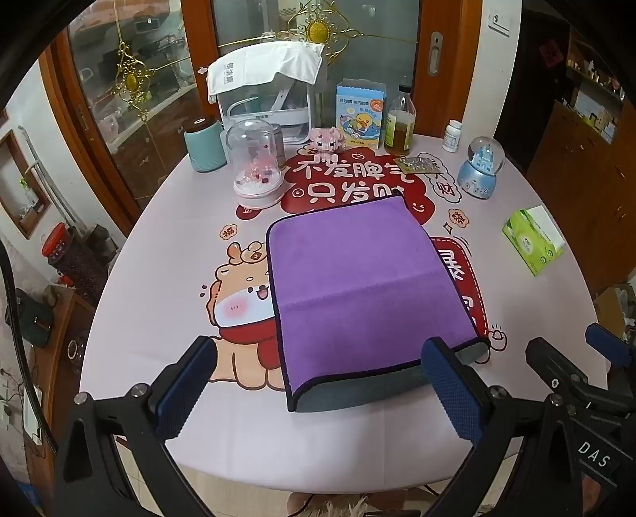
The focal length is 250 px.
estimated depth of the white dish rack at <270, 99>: 517 millimetres.
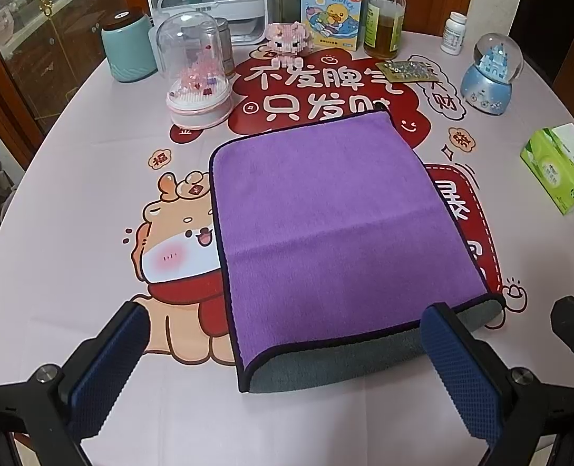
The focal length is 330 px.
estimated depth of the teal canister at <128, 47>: 488 millimetres.
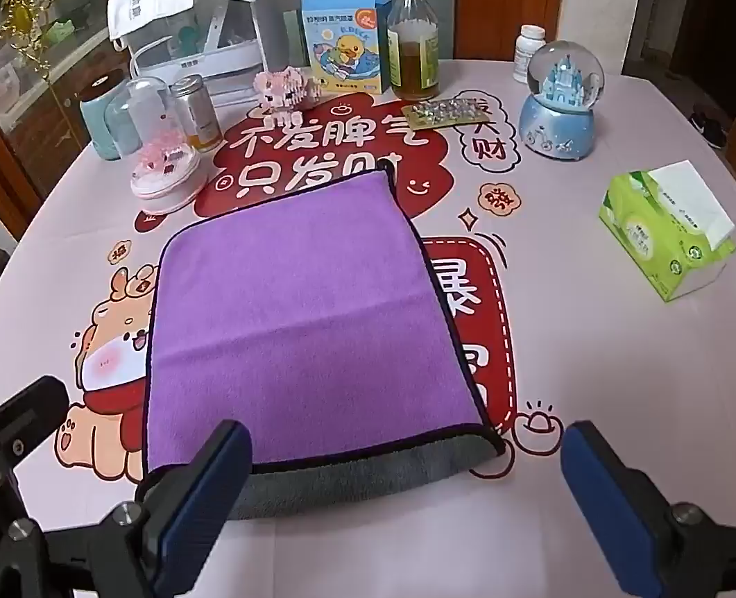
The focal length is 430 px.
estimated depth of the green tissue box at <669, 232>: 329 millimetres.
